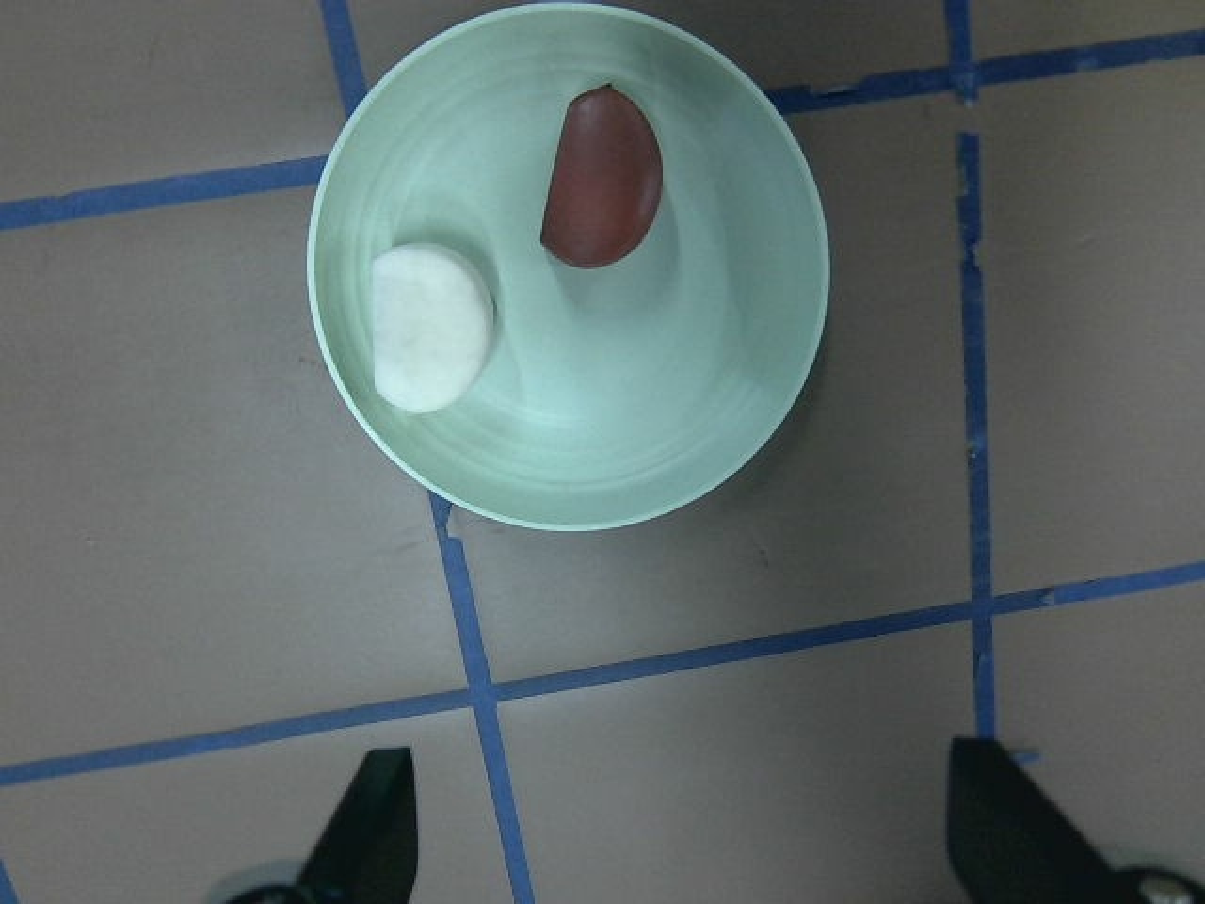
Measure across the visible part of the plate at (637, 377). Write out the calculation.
True span ≈ 19.7 cm
Edge pixels: (307, 266), (827, 266)
Apparent span = 827 - 307 = 520 px
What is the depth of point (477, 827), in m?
0.427
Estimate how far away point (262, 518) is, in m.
0.376
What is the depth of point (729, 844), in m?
0.442
